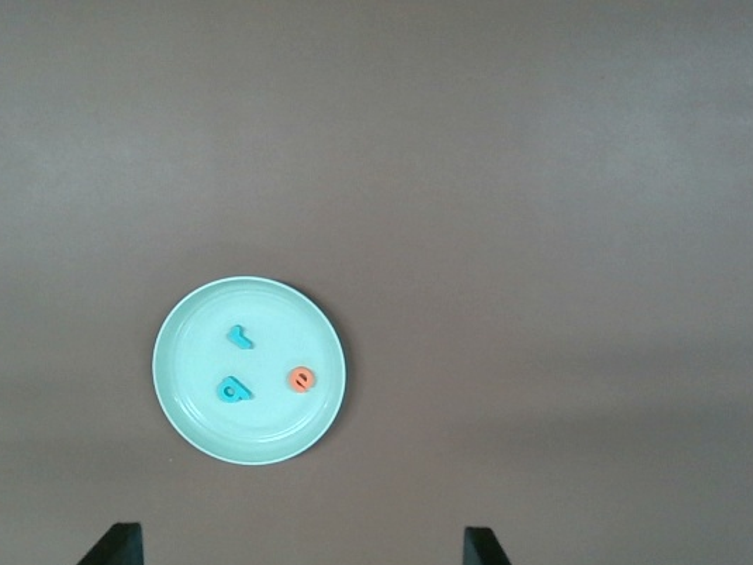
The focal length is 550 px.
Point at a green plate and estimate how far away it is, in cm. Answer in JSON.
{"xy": [270, 423], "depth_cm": 58.7}
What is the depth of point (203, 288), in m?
0.539
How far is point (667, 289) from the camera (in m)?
0.545
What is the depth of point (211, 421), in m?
0.587
